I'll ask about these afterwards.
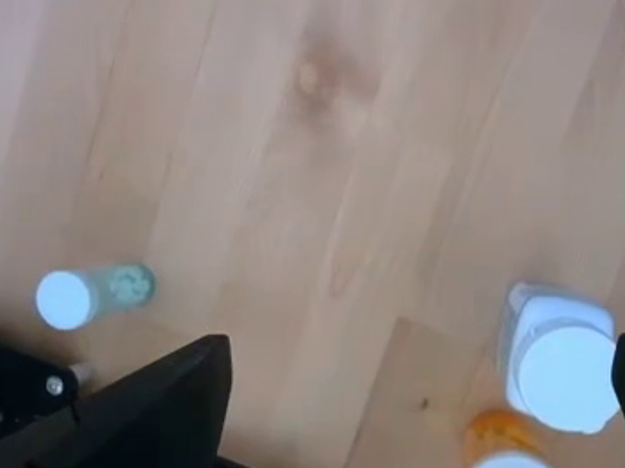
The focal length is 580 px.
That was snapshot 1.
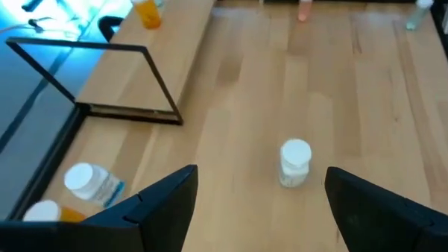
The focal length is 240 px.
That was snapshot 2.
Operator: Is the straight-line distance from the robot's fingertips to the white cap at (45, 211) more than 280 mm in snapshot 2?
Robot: Yes.
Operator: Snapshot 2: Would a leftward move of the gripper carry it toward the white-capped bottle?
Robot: Yes.
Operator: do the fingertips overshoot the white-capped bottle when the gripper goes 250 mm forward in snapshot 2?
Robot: Yes.
